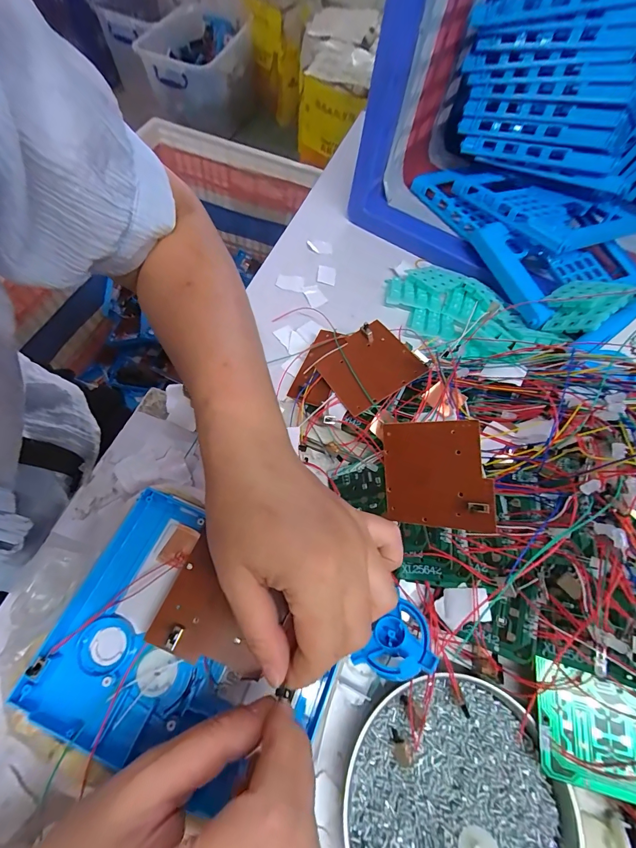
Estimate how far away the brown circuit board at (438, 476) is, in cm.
25.2
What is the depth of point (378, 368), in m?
0.304
